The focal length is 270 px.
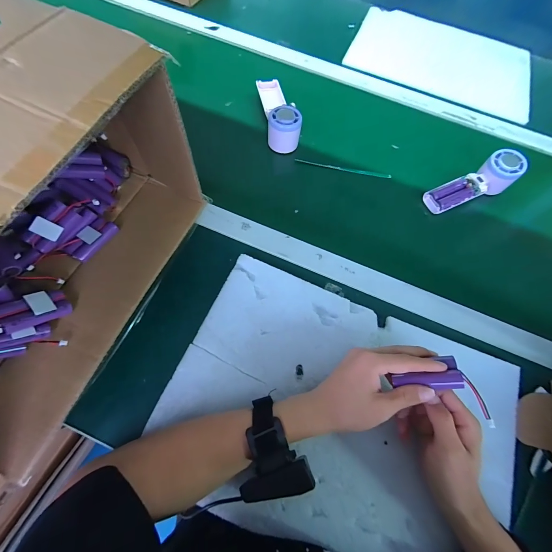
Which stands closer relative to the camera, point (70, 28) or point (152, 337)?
point (70, 28)

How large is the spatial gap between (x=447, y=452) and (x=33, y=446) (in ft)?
1.414

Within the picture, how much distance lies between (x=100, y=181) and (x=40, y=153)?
0.233 metres

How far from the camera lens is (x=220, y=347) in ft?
1.132

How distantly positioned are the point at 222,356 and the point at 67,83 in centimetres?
29.7

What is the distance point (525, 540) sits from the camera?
29.4cm

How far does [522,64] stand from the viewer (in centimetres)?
64.6

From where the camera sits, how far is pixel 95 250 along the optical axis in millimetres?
373

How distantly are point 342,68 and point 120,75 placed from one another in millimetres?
563

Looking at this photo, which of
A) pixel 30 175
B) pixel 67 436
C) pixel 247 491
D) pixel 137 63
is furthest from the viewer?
pixel 67 436

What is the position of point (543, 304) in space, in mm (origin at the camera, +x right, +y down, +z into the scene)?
(515, 55, 528)

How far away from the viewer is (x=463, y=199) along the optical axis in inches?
18.12

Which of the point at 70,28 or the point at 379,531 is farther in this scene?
the point at 379,531

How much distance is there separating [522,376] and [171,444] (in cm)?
42.7

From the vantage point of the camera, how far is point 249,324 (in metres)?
0.361

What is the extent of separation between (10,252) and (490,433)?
24.89 inches

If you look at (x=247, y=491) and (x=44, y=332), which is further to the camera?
(x=44, y=332)

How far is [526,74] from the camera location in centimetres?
64.2

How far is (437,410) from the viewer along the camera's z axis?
0.275 metres

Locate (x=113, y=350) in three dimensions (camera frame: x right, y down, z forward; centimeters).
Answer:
(-20.3, 9.3, 34.4)

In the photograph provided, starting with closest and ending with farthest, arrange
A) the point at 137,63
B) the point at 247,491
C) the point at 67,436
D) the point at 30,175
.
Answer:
the point at 30,175 < the point at 137,63 < the point at 247,491 < the point at 67,436

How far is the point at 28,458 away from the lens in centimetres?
29.9

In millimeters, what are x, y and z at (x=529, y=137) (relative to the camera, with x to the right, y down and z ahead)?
(503, -275, 546)
